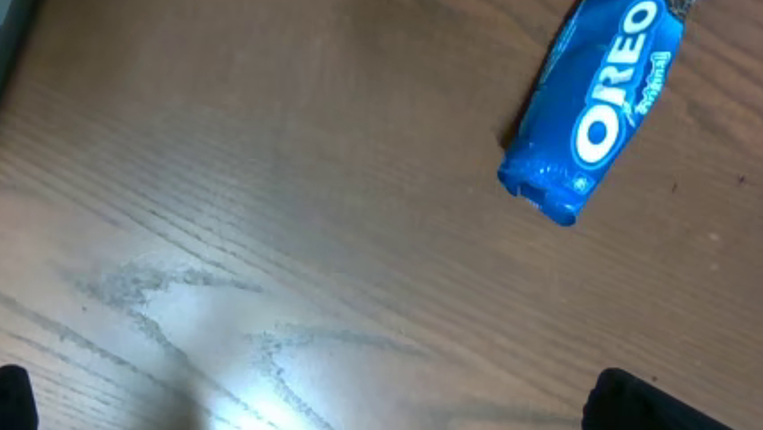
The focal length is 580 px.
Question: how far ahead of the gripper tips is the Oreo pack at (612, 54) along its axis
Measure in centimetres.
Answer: 22.3 cm

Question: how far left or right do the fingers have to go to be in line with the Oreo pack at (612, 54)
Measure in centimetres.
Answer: right: 15.6 cm

